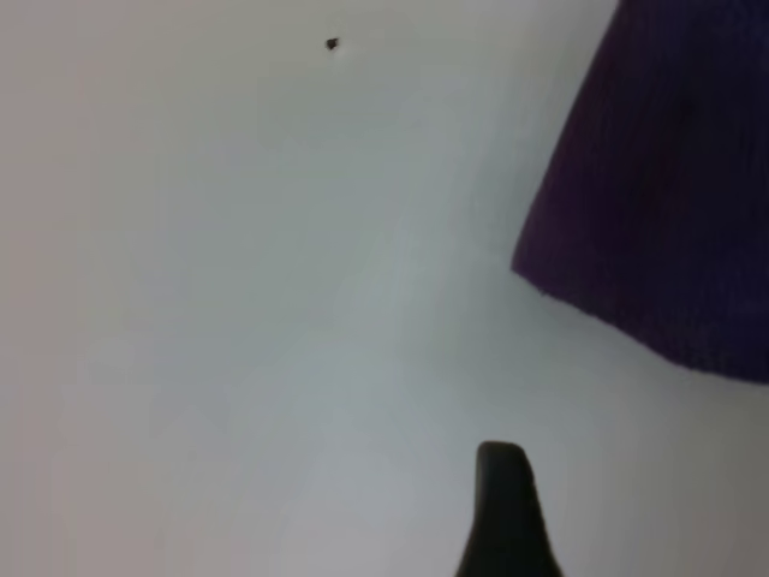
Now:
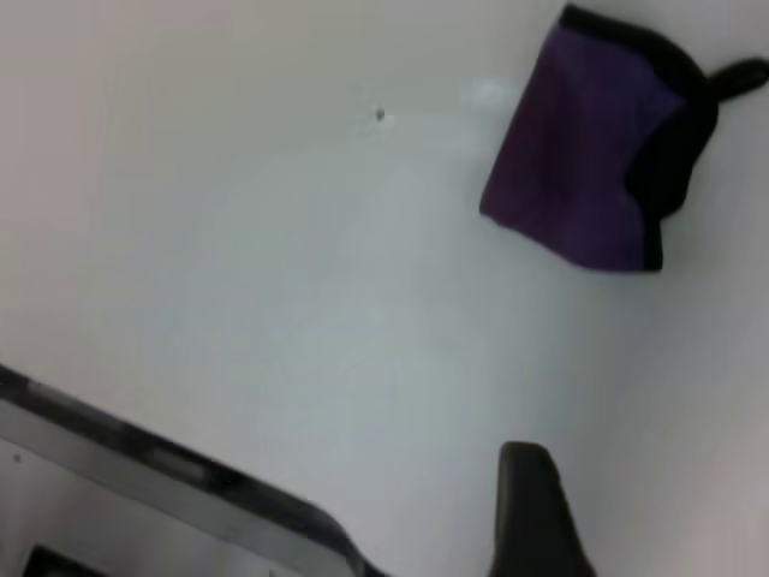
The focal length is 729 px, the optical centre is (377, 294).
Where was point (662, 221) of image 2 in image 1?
out of view
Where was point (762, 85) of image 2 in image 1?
out of view
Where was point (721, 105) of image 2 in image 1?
out of view
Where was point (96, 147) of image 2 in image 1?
out of view
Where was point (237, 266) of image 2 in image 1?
[100, 302]
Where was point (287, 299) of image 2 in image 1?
[179, 355]
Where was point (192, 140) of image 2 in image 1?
[30, 103]
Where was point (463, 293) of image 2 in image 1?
[457, 343]
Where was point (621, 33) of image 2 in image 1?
out of view
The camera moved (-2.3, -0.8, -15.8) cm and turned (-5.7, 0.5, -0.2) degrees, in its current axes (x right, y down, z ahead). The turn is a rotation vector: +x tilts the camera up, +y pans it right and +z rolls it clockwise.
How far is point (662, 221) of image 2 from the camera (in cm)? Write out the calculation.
Match in image 1: out of view, so can't triangulate
Estimated depth: about 39.5 cm
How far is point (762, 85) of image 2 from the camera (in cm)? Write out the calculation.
Match in image 1: out of view, so can't triangulate
Estimated depth: about 37.4 cm
